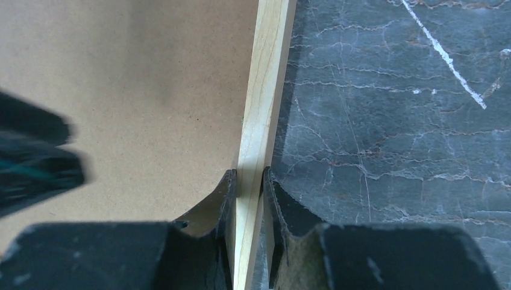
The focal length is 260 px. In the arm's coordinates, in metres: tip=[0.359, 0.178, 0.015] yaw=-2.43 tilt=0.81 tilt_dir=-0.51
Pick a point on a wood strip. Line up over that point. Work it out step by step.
Wood strip: at (267, 36)
Spot straight below the gripper: (251, 175)
Gap right in the image ≈ 0.010 m
Gap up in the image ≈ 0.074 m
Image right, in the arm's axes = (cos(yaw), sin(yaw)) = (cos(-2.43), sin(-2.43)) = (-0.757, -0.653)
Image up, in the arm's axes = (-sin(yaw), cos(yaw)) = (0.653, -0.757)
Move = gap right × image right + gap up × image up = 0.010 × (-0.757, -0.653) + 0.074 × (0.653, -0.757) = (0.041, -0.063) m
Target = tip + move = (0.359, 0.178) + (0.041, -0.063) = (0.400, 0.115) m
Distance to move = √(0.041² + (-0.063)²) = 0.075 m
Lined up to begin with (within 0.02 m)? 0.075 ≥ 0.02, so no
